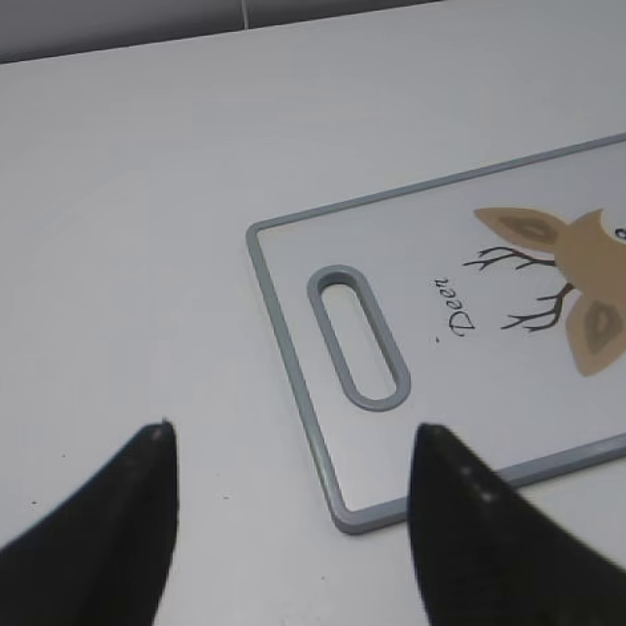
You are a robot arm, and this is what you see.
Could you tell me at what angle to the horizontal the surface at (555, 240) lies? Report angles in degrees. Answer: 0 degrees
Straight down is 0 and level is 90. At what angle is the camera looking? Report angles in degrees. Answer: 38 degrees
